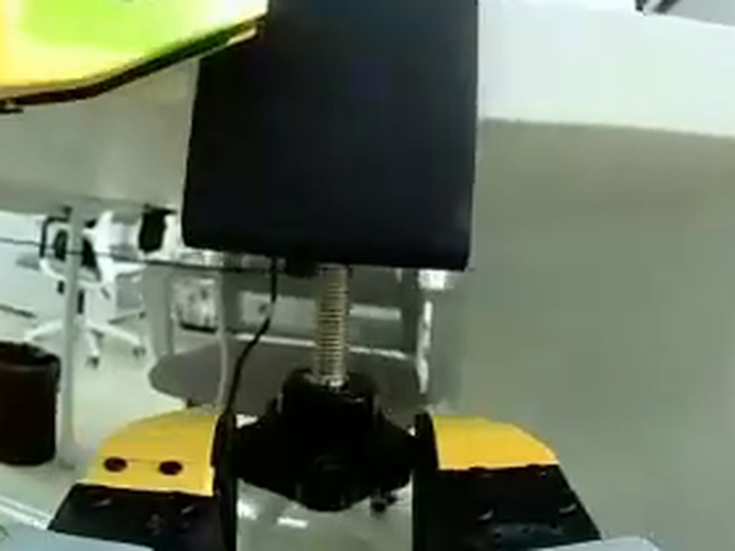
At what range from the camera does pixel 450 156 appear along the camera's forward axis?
88 millimetres

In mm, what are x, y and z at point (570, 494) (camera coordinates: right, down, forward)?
(32, 37, 81)

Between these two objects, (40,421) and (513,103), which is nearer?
(513,103)

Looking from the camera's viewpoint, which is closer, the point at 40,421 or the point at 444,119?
the point at 444,119

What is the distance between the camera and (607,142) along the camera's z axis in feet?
0.323

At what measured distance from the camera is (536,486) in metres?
0.084

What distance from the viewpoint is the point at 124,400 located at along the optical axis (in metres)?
1.794

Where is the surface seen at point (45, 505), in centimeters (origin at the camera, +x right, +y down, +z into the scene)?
(-69.1, 56.4, 102.7)

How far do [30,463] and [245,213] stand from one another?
1.453 meters

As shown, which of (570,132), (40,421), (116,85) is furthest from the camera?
(40,421)

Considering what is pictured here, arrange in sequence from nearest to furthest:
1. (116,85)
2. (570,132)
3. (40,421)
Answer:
1. (116,85)
2. (570,132)
3. (40,421)

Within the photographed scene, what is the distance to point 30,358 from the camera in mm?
1221

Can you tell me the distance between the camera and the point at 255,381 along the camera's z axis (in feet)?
3.410

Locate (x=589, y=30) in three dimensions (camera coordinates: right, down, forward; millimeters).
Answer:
(41, -42, 88)

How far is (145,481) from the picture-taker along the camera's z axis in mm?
82

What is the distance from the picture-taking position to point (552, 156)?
0.112m

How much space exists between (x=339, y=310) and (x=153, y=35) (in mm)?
60

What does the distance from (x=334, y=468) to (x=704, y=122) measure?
0.096 meters

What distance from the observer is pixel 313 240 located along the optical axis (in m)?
0.090

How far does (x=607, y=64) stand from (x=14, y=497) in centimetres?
136.6

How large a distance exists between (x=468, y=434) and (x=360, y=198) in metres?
0.048

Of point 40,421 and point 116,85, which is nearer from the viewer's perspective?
point 116,85

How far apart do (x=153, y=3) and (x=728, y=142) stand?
0.107 meters
